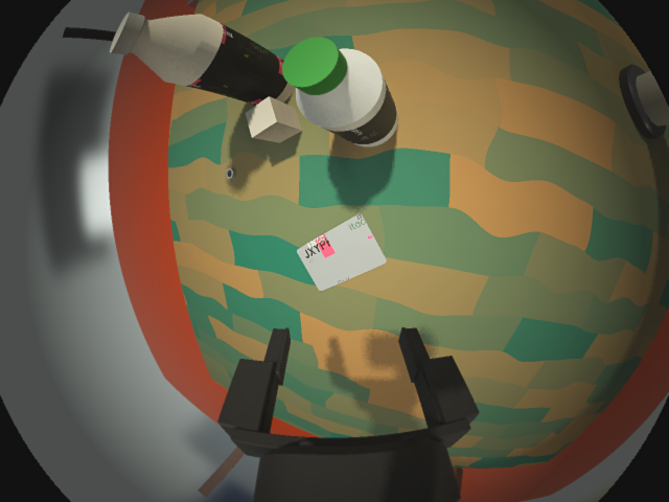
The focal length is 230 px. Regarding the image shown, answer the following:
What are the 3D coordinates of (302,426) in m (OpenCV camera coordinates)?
(-0.068, 0.373, 0.379)

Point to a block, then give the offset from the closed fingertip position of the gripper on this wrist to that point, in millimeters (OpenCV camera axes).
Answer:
[273,120], offset (-60, -163, 42)

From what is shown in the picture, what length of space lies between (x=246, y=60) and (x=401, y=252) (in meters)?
0.221

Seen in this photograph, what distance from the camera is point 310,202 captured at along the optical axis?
0.747 feet

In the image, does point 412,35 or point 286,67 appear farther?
point 412,35

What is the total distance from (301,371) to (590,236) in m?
0.414

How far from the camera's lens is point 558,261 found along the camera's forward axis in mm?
144

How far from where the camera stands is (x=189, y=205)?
1.013ft

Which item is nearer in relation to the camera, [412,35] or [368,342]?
[412,35]

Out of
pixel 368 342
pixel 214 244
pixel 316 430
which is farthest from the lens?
pixel 316 430

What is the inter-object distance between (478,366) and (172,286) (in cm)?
255.6

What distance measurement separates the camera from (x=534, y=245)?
15.3 centimetres

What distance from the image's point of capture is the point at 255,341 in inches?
13.13

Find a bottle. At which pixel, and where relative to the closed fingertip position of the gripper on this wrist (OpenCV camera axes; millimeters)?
[341,91], offset (-3, -132, -32)

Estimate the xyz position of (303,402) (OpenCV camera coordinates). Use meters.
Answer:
(-0.055, 0.271, 0.341)

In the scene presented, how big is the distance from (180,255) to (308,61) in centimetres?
40.5

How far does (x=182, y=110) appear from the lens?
267mm

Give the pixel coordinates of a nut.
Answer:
(229, 173)

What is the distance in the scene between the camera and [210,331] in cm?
38.8

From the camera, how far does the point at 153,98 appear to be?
1.405 metres

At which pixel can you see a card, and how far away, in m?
[342,253], 0.230 m
